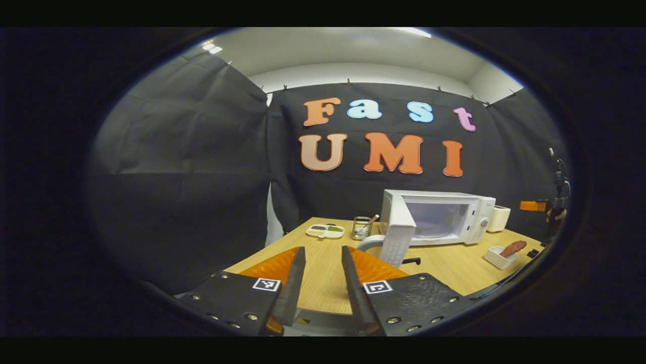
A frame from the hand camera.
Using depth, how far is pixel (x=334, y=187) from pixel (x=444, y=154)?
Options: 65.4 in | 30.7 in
30.7 in
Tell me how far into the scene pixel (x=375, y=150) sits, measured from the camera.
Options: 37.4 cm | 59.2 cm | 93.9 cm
93.9 cm
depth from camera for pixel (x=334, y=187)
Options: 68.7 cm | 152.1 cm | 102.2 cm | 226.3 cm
102.2 cm
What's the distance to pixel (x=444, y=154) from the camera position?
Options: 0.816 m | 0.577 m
0.816 m
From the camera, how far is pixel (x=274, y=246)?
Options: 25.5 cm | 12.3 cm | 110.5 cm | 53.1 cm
53.1 cm
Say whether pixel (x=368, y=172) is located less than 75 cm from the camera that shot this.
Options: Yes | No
No
